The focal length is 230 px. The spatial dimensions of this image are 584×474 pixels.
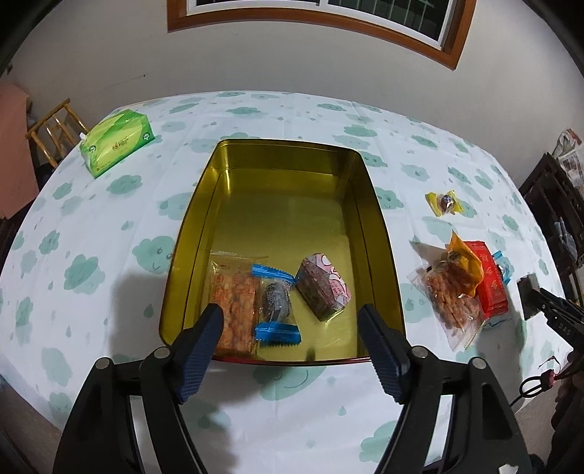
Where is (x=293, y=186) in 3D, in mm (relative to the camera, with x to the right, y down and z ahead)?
(1, -64, 280)

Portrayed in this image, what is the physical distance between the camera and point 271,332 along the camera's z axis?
15.7 centimetres

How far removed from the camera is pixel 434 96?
937mm

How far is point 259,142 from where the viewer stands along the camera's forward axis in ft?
0.838

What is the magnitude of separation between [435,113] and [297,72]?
85.1 cm

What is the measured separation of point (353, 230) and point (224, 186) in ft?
0.543

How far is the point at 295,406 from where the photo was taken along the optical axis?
14.3 cm

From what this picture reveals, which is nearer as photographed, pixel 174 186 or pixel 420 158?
pixel 174 186

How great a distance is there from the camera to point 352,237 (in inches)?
9.64

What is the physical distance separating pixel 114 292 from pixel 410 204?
38.7 cm

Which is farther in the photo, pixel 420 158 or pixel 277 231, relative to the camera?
pixel 420 158

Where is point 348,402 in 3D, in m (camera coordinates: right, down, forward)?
(0.047, 0.137, 0.147)

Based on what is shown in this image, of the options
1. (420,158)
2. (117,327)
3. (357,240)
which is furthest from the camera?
(420,158)

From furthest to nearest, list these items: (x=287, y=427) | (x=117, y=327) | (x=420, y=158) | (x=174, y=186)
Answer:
(x=420, y=158) > (x=174, y=186) > (x=117, y=327) > (x=287, y=427)

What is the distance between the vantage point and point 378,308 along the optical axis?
18.7 cm

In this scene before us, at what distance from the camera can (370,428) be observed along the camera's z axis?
132 mm

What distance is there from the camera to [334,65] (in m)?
0.887

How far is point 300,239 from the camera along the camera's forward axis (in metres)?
0.237

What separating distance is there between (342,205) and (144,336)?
0.856 ft

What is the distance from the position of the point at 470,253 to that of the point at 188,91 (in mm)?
1364

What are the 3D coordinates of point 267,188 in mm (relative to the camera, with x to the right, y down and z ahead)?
(-31, -60, 275)

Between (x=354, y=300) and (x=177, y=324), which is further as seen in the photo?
(x=354, y=300)

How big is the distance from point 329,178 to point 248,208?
118 mm
